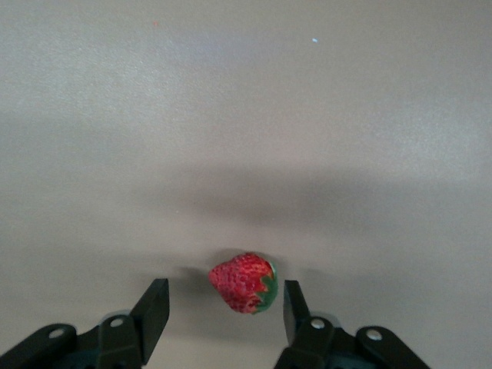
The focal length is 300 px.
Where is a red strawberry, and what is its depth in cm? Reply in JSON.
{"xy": [244, 280], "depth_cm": 15.3}
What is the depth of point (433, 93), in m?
0.168
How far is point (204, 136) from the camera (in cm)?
16.7
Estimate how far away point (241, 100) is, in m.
0.165
